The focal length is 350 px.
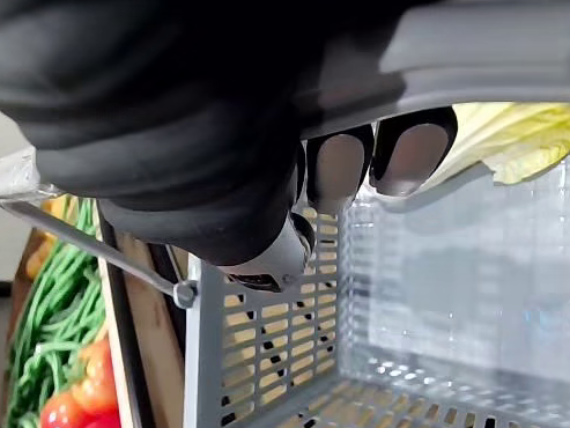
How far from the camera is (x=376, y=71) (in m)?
0.071

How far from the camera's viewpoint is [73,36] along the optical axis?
41 mm

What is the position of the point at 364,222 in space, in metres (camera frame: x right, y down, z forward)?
(0.083, 0.010, 0.367)

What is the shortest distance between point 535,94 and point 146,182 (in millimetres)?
77

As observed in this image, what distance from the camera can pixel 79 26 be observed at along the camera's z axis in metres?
0.041

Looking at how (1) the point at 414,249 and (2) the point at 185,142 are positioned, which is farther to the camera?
(1) the point at 414,249

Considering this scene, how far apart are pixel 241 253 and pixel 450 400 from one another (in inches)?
12.36

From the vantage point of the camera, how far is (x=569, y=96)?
2.85 inches

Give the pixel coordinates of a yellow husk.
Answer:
[524, 138]

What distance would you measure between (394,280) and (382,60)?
315 mm

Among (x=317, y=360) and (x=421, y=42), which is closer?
(x=421, y=42)

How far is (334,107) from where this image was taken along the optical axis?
7.8 centimetres

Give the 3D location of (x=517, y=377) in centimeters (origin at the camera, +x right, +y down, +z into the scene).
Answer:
(19.6, 13.8, 28.9)

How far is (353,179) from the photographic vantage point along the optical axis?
10.2 cm

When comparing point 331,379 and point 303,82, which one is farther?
point 331,379

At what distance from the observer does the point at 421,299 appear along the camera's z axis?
13.37 inches

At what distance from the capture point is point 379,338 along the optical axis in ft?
1.186

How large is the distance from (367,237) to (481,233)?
0.104 metres
